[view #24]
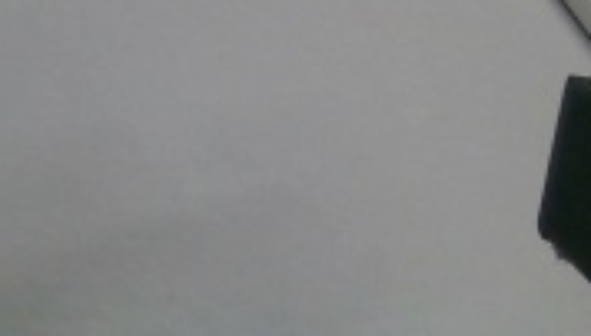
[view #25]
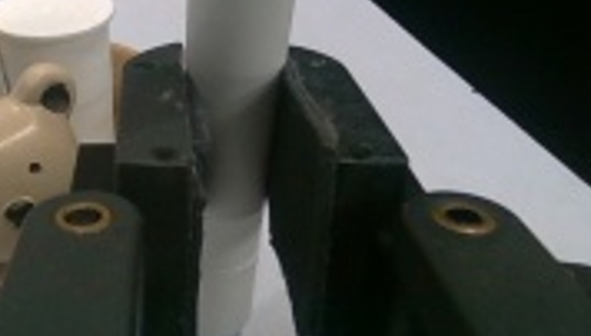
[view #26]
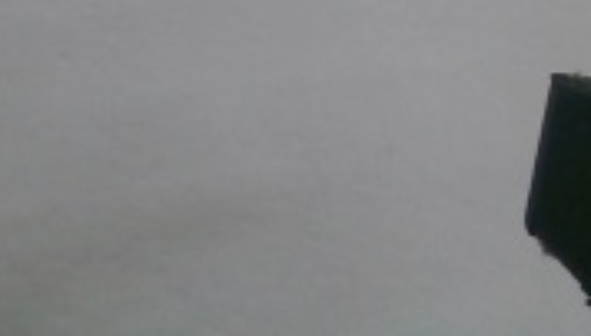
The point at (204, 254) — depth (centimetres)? 13.8 centimeters.
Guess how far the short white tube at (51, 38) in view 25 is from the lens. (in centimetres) 13.6 centimeters.
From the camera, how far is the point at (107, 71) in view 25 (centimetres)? 15.5 centimeters.
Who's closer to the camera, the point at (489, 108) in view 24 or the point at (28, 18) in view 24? The point at (28, 18) in view 24.
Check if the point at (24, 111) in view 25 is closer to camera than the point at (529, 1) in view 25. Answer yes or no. Yes.
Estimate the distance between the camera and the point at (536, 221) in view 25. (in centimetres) 37.5 centimeters.
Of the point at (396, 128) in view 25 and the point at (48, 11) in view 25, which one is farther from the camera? The point at (396, 128) in view 25.
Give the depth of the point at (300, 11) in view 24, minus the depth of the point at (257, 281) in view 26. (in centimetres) 6.1 centimeters.
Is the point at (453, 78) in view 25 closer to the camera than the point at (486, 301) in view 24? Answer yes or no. No.
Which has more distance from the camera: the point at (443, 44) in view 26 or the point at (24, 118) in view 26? The point at (443, 44) in view 26.
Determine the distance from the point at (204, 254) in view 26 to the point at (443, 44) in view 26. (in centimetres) 8.5 centimeters.
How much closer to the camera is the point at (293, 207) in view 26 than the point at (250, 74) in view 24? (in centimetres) 3.0 centimeters.
